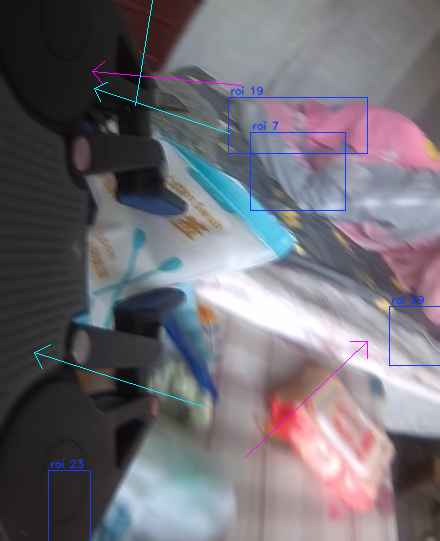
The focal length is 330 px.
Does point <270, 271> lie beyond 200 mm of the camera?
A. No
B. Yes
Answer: B
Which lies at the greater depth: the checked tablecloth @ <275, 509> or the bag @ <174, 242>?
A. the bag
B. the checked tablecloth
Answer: B
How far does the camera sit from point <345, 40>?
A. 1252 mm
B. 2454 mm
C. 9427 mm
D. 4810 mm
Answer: B
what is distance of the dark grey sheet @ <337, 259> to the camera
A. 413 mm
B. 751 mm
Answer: B
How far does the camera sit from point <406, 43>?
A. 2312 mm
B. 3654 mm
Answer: A
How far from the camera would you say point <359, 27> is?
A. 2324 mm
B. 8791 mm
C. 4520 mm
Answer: A
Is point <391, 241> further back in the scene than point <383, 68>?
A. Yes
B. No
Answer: B
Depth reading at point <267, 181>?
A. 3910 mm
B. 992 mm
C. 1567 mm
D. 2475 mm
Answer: B
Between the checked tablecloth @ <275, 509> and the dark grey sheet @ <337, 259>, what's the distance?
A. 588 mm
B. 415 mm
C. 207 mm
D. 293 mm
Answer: A
